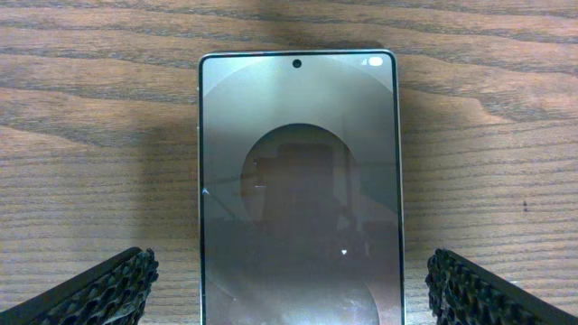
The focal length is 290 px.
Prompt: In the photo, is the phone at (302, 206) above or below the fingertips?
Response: above

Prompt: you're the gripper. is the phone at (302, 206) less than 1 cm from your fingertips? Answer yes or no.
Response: no

